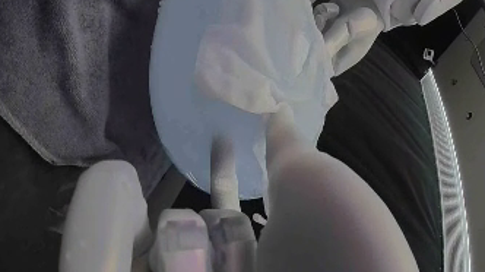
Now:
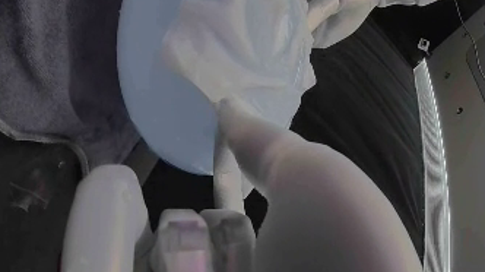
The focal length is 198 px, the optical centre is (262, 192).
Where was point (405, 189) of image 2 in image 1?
[420, 201]
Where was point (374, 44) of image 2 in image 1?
[383, 63]
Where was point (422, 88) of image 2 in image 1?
[431, 98]
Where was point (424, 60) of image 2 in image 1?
[430, 70]
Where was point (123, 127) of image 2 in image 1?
[154, 159]
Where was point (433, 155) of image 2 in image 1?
[446, 164]
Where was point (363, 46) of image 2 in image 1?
[370, 64]
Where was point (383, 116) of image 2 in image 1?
[394, 131]
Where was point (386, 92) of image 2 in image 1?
[396, 108]
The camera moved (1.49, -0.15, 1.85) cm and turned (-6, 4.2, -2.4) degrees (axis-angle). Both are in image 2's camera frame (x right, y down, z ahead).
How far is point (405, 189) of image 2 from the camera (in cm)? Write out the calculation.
Same point in image 1: (420, 201)
Lens distortion: too large to triangulate
Depth by eye ≈ 117.0 cm
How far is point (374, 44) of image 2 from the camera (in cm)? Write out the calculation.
Same point in image 1: (383, 63)
Lens distortion: too large to triangulate
Depth by eye ≈ 145.6 cm
